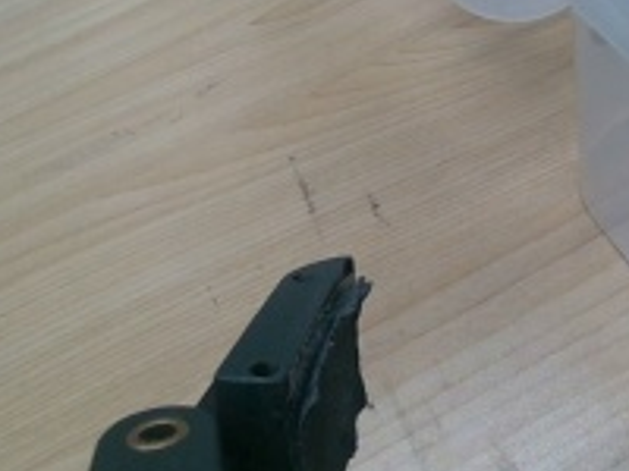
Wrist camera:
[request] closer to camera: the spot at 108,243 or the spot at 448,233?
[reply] the spot at 448,233
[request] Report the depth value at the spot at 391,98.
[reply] about 265 mm
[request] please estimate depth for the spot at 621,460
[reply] about 172 mm
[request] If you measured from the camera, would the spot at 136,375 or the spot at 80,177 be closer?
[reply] the spot at 136,375
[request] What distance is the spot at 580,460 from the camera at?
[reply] about 176 mm
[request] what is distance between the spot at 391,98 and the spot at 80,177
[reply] about 128 mm
